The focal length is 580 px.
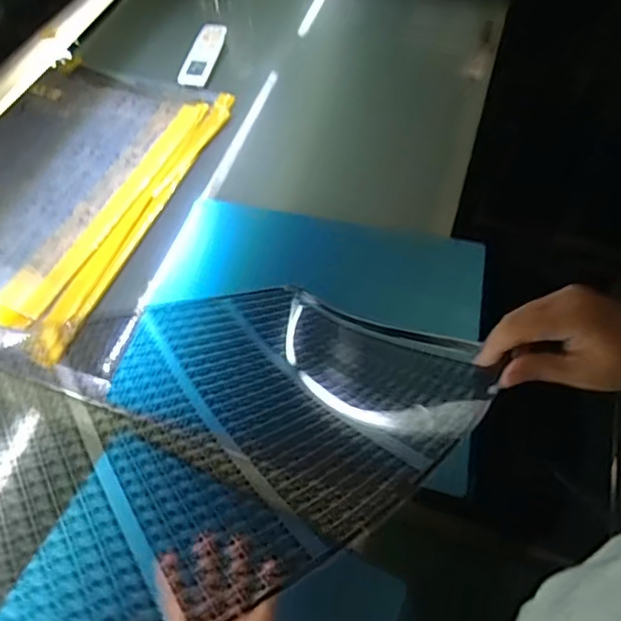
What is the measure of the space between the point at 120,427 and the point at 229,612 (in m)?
0.18

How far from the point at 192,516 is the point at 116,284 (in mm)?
490

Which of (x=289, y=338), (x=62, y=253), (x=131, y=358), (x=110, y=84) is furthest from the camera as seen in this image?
(x=110, y=84)

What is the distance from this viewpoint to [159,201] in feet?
2.89

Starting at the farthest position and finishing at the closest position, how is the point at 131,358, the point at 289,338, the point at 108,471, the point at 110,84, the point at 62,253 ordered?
the point at 110,84 → the point at 62,253 → the point at 289,338 → the point at 131,358 → the point at 108,471

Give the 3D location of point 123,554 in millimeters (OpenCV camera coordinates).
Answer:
(-129, 167, 397)

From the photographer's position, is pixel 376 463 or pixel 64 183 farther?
pixel 64 183

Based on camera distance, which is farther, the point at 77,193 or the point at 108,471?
the point at 77,193

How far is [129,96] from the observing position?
0.96 metres

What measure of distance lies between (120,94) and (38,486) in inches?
30.16

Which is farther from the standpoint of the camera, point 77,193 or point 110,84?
point 110,84

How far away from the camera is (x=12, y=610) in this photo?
0.35 metres

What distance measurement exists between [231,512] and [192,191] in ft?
2.00

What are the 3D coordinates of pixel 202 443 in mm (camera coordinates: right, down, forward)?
(-94, 112, 494)

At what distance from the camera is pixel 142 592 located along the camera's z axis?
1.241ft

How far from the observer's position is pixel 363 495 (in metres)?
0.44

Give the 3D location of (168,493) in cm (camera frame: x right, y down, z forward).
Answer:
(-11.0, 14.0, 44.7)

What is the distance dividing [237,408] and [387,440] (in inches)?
5.49

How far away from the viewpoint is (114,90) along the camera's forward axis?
3.250 feet

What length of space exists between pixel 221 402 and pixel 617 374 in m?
0.32

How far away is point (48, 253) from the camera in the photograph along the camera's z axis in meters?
0.79

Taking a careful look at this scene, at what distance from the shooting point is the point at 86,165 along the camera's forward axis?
884mm

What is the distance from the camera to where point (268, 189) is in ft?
3.12
